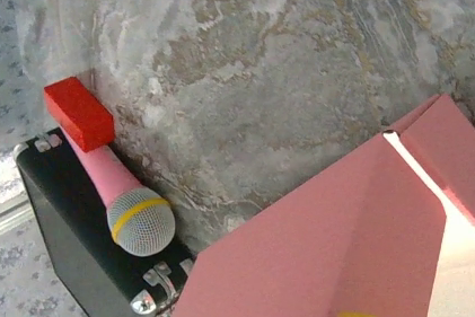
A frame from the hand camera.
Question: Measure longest side of the red block at (87, 122). Measure in cm.
Answer: Approx. 6.6 cm.

Question: Could you tell me the width of the red block at (87, 122) (cm)?
Answer: Approx. 3.7 cm.

Question: I want to know how far the pink microphone at (140, 218) is from the camera. Measure in cm.
Answer: Approx. 34.2 cm.

